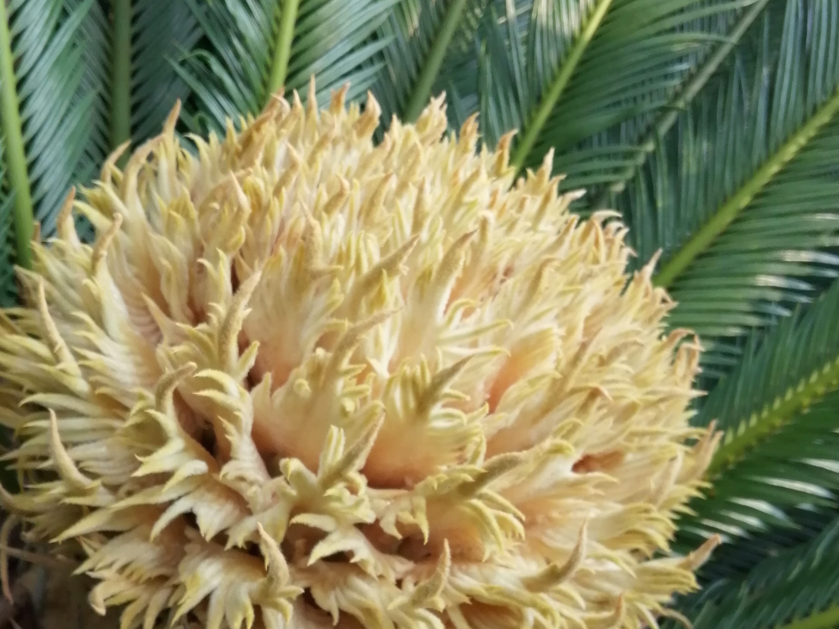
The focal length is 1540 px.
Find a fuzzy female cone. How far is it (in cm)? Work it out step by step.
Position in the image: (356, 421)
Opposite edges: (19, 273), (692, 578)
Apparent size = sqrt((692 - 19)^2 + (578 - 273)^2) = 739 px
True size ≈ 33.7 cm
Depth = focal length * true size / apparent size = 1540 * 33.7 / 739 = 70.2 cm
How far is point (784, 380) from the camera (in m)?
0.985
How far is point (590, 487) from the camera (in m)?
0.723
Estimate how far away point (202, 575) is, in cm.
65.5
